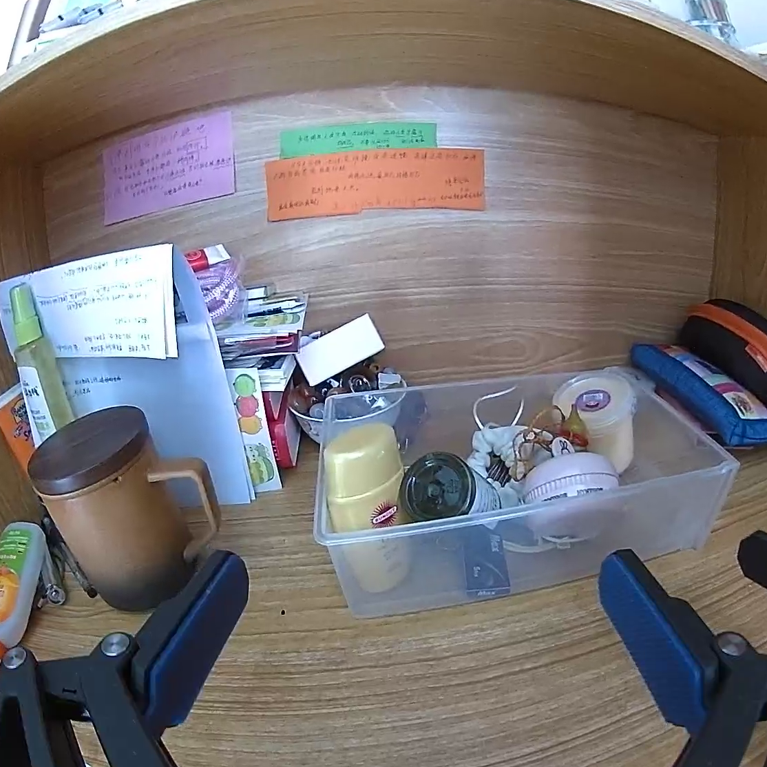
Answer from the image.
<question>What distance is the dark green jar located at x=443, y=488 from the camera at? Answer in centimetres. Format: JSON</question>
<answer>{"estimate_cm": 21.3}</answer>
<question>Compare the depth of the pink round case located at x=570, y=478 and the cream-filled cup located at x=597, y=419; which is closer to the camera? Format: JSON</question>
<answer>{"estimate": "pink round case"}</answer>
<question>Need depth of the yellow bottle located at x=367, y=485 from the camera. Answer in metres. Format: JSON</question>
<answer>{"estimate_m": 0.206}</answer>
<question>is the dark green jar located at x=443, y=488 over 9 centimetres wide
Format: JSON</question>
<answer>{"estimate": false}</answer>
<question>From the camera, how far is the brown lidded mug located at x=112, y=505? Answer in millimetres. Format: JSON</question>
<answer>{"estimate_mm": 186}</answer>
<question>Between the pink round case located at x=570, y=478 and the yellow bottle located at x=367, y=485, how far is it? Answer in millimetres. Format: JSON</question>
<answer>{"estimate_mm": 111}</answer>
